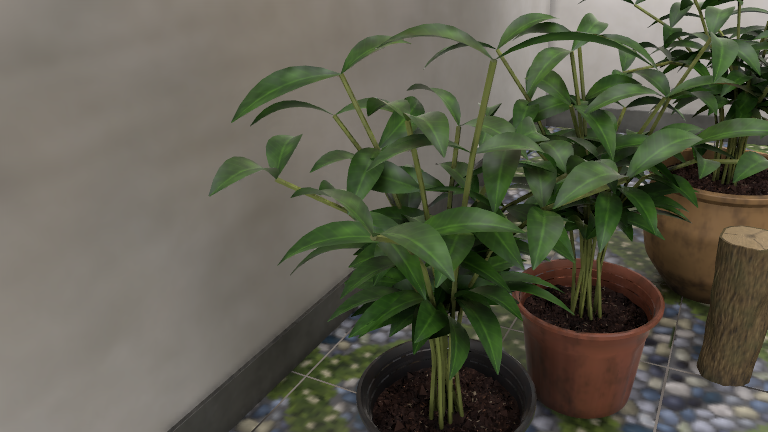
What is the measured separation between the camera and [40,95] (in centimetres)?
91.4

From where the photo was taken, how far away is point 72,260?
39.48 inches

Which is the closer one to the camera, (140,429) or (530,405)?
(530,405)

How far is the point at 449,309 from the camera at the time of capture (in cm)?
103.5

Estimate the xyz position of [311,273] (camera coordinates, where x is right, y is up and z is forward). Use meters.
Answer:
(-0.190, -0.151, 1.613)

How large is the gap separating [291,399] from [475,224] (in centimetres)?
91.4

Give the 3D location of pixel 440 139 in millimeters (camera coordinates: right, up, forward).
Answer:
(67, 91, 730)

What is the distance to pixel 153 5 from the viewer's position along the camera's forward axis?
106.1cm

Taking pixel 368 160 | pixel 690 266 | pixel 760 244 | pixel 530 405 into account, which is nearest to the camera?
pixel 368 160

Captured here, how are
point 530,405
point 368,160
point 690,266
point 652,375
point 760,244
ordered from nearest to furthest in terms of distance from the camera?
point 368,160 → point 530,405 → point 760,244 → point 652,375 → point 690,266

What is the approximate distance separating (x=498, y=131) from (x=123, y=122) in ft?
2.06

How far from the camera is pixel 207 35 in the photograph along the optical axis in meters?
1.18

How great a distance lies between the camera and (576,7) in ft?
9.97

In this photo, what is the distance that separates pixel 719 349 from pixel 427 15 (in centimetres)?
125.7

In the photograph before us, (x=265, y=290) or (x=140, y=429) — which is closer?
(x=140, y=429)

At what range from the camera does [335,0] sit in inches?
59.68

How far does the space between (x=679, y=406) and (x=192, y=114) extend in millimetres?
1221

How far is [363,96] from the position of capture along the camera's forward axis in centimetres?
169.8

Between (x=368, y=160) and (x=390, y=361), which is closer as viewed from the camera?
(x=368, y=160)

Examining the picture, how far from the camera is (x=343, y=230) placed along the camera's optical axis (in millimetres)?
793

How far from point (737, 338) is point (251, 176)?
3.736 feet

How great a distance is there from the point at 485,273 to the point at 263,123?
674mm

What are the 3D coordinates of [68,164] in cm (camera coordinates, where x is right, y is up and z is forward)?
(-49.7, 8.1, 97.0)
